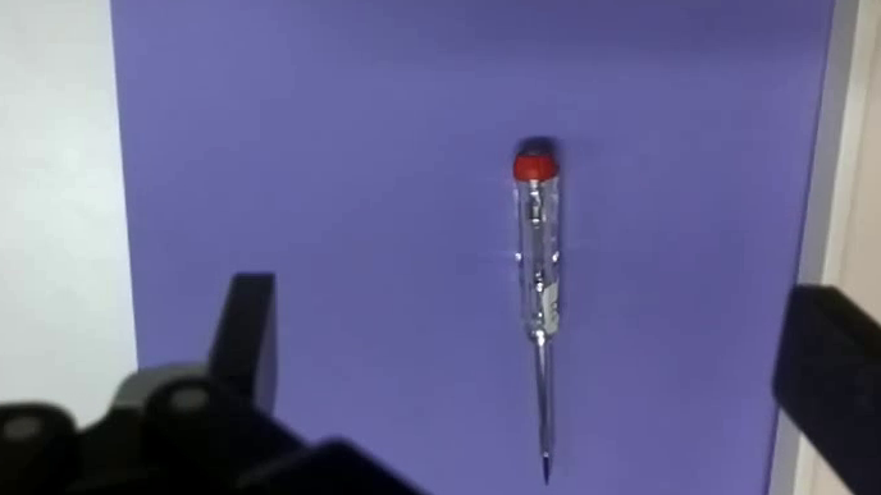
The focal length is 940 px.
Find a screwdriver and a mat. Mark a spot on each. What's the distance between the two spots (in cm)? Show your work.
Screwdriver: at (539, 252), depth ≈ 35.1 cm
Mat: at (327, 37), depth ≈ 34.3 cm
Offset in the image plane ≈ 11.2 cm
Depth offset = 35.1 − 34.3 = 0.8 cm
Distance = √(offset in the image plane² + depth offset²) = √(11.2² + 0.8²) = 11.2 cm
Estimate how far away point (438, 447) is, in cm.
38.5
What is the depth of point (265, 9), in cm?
34.1
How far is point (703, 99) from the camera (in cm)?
34.3
